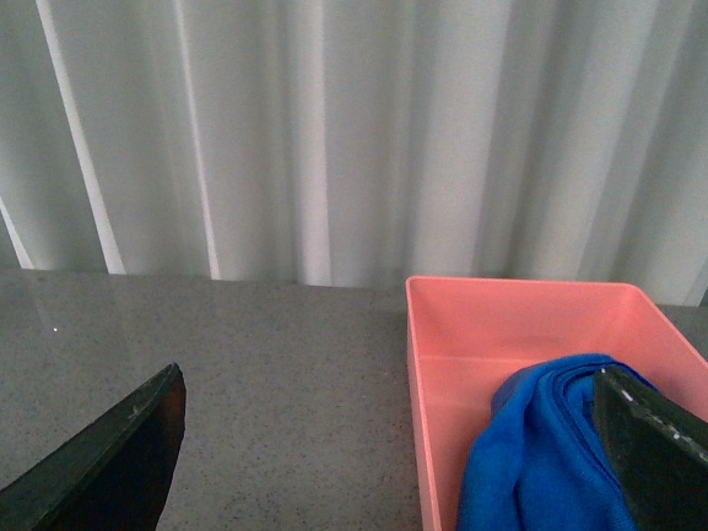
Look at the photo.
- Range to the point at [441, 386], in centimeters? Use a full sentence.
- The z-distance from the camera to the point at [441, 386] is 51.8 cm.
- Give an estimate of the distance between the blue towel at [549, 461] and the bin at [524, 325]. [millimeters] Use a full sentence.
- The blue towel at [549, 461] and the bin at [524, 325] are 188 mm apart.
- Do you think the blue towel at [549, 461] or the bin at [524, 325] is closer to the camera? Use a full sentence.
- When the blue towel at [549, 461] and the bin at [524, 325] are compared by distance to the camera, the closer is the blue towel.
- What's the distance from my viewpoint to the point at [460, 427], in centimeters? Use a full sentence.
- Seen from the camera, the point at [460, 427] lies at a depth of 46.9 cm.
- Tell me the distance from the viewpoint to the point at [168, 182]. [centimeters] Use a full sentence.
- In camera coordinates, the point at [168, 182] has a depth of 68.6 cm.
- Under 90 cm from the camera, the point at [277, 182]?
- yes
